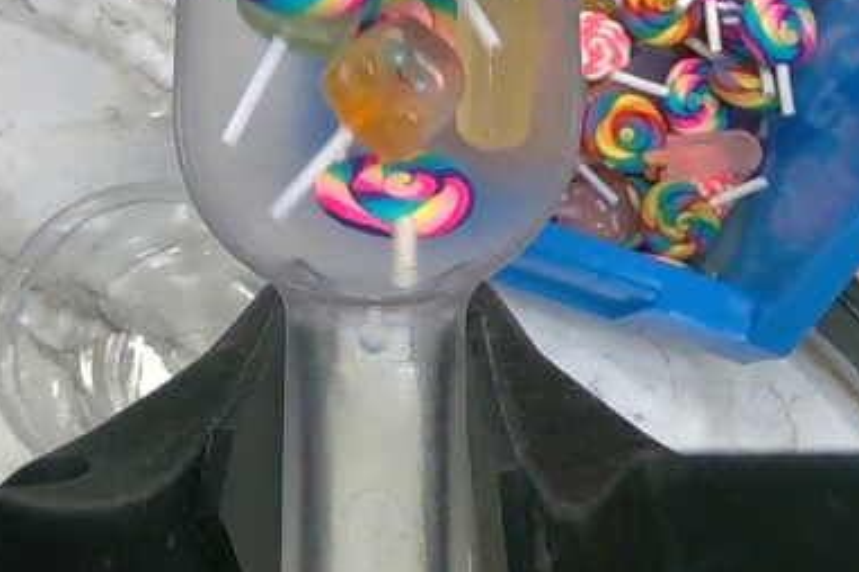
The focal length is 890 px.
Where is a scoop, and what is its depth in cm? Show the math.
Location: (375, 447)
Opposite edges: (188, 182), (564, 182)
Size in the image = 564 - 188 = 376 px
Physical size ≈ 5.2 cm
Distance = focal length × physical size / size in the image = 890 × 5.2 / 376 = 12.3 cm
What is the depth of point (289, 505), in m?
0.11
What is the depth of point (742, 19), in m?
0.26
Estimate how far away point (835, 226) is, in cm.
21.6
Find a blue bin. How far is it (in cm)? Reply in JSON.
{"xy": [851, 161], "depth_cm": 21.9}
